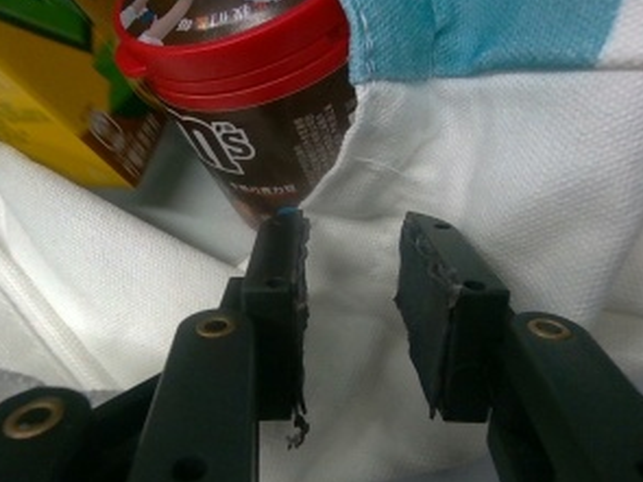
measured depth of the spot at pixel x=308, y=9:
89 millimetres
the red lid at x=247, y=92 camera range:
96 millimetres
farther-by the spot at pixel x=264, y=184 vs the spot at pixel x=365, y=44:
23 millimetres
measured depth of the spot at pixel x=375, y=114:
102 millimetres
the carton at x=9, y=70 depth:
108 millimetres
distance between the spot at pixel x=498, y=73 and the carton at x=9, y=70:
110 millimetres
